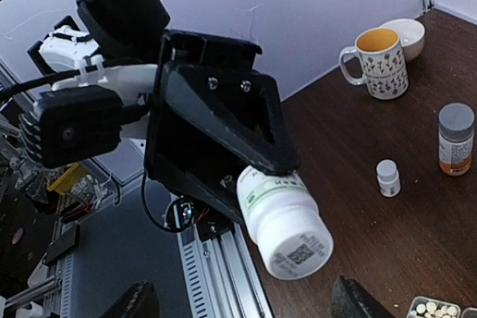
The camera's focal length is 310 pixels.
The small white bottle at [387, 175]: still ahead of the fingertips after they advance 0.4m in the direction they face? No.
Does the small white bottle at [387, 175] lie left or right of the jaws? Right.
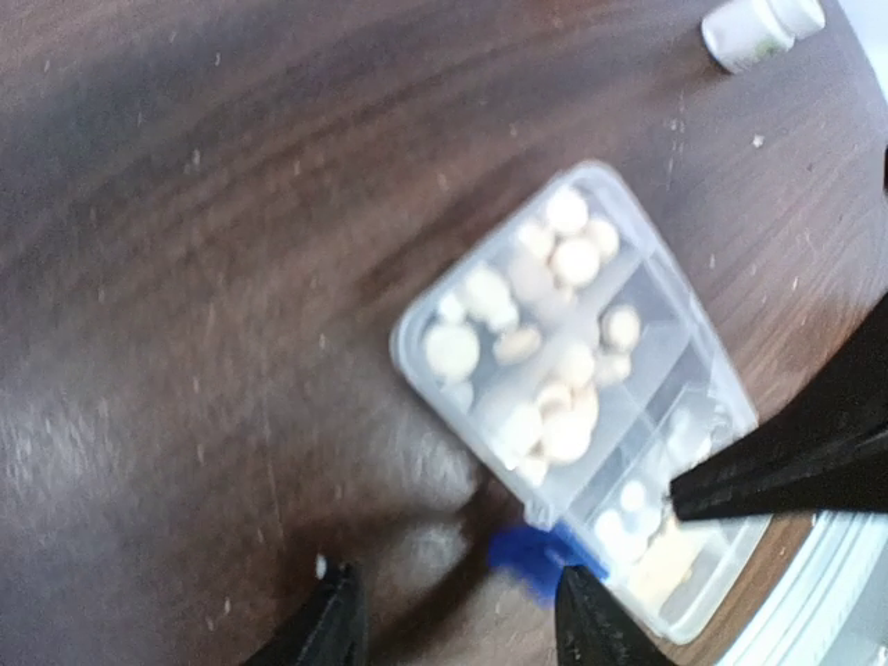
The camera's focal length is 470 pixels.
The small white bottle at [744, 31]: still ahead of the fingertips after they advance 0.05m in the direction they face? Yes.
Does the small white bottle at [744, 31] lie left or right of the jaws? Right.
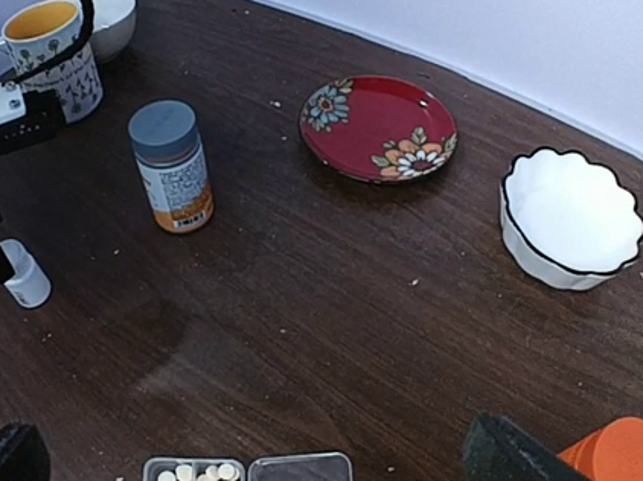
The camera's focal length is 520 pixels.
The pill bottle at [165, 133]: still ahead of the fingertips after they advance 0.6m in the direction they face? No.
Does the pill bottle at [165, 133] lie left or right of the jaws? Left.
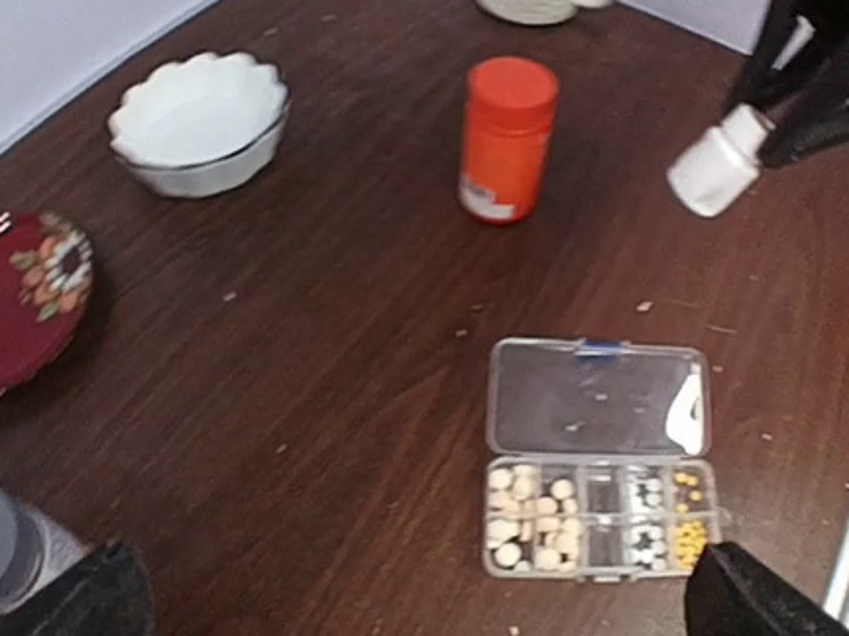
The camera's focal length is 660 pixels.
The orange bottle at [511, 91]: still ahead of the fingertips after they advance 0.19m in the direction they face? Yes.
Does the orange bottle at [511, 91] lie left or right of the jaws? Right.
